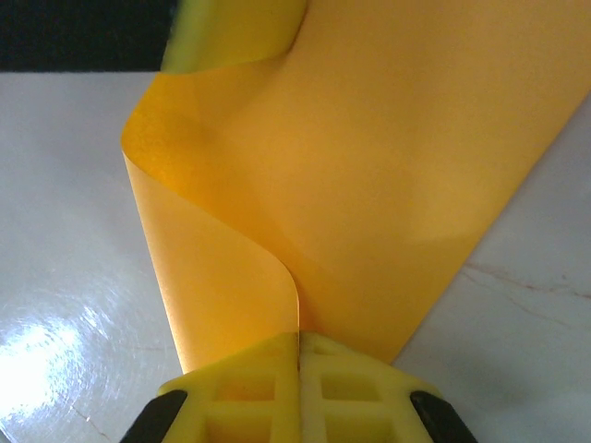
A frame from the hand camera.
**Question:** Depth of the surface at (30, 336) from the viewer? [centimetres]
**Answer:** It's 17.4 centimetres away.

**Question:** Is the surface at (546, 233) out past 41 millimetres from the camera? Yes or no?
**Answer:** Yes.

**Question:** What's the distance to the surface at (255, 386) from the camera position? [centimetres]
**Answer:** That's 7.2 centimetres.

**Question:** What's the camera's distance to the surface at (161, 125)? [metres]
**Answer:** Depth: 0.114 metres.

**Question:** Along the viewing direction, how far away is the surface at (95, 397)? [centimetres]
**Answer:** 15.5 centimetres or so.

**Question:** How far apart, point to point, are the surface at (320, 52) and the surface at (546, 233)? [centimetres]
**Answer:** I'd say 6.3 centimetres.

